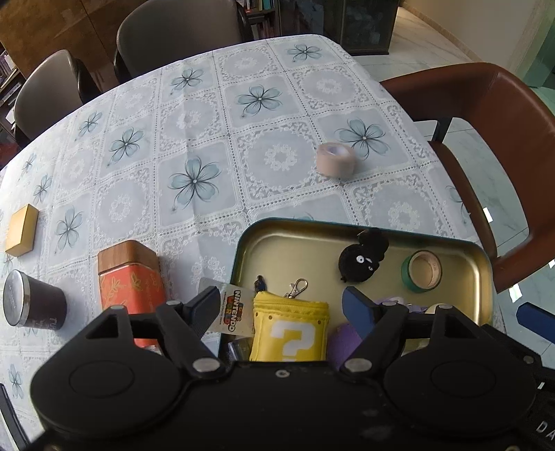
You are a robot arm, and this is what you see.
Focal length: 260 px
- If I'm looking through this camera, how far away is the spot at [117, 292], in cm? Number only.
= 22.4
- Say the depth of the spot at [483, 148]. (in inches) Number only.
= 49.0
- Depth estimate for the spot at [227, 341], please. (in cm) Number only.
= 24.1
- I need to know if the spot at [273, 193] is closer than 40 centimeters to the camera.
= Yep
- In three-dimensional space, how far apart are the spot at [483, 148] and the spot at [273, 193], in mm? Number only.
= 1662
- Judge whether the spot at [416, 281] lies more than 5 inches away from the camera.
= Yep
